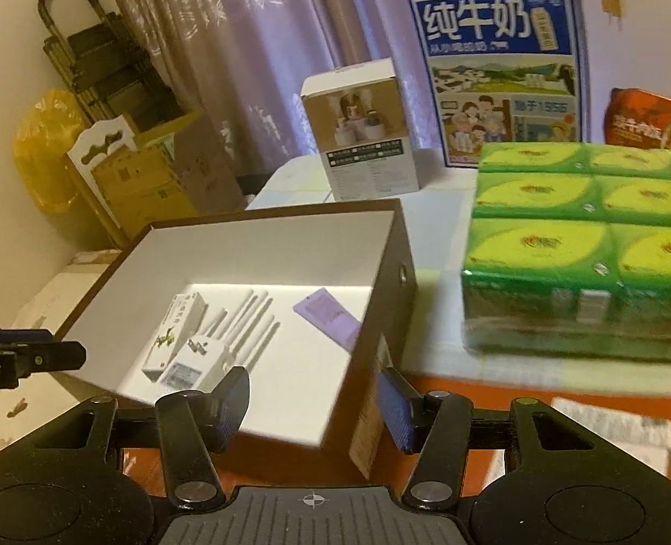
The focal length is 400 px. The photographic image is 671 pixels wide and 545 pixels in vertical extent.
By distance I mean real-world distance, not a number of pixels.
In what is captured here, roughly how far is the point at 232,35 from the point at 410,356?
1608 millimetres

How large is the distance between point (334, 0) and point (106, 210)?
111.7 cm

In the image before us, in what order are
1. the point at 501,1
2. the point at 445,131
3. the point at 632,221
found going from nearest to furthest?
the point at 632,221, the point at 501,1, the point at 445,131

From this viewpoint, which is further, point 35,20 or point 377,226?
point 35,20

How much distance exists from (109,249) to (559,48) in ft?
5.051

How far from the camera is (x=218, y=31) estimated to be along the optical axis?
57.19 inches

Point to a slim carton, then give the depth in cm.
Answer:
(172, 333), 45.5 cm

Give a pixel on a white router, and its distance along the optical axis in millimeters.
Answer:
(199,365), 396 millimeters

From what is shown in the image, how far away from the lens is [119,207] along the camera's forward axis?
4.196ft

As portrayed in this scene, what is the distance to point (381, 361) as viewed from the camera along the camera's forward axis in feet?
1.010

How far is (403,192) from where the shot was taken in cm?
59.6

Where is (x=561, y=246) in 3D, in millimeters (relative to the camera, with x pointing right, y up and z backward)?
(187, 22, -296)

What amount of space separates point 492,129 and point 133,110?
1.698 metres

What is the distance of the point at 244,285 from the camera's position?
0.529 m

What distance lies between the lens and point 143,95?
5.480 feet

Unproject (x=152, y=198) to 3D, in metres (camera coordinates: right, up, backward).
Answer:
(-0.595, 0.246, -1.207)

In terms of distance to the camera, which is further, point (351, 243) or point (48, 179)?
point (48, 179)

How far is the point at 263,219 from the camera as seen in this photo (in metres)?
0.437

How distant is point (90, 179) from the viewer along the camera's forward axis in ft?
4.064
